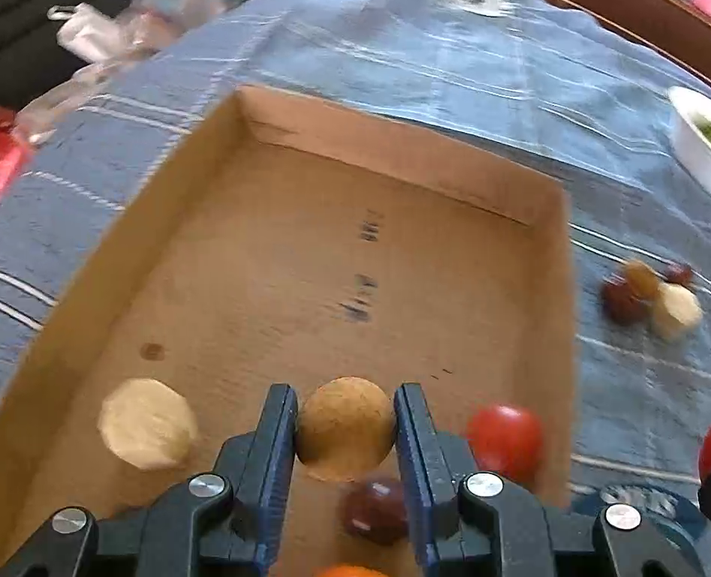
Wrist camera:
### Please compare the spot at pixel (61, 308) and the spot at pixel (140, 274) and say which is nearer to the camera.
spot at pixel (61, 308)

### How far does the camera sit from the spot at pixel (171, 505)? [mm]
73

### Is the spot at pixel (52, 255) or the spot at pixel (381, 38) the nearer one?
spot at pixel (52, 255)

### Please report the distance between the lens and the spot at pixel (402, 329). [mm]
217

